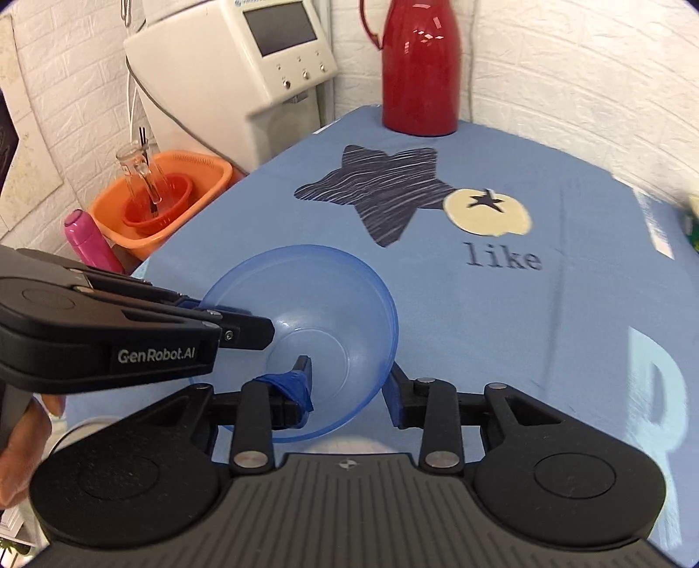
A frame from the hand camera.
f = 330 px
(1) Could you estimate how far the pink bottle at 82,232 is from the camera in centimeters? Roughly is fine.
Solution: 42 cm, roughly.
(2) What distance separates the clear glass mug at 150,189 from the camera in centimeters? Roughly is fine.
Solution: Estimated at 58 cm.
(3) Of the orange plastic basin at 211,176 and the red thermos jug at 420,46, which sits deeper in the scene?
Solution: Looks like the orange plastic basin.
